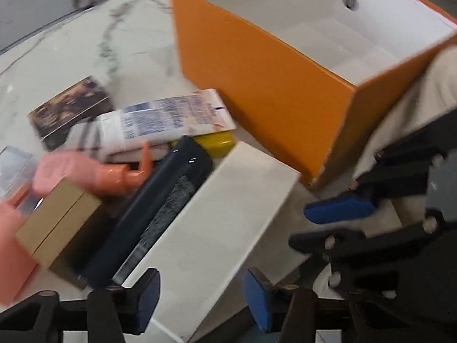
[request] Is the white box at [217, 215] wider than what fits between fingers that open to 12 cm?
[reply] nope
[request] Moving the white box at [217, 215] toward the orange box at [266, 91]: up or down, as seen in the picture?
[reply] up
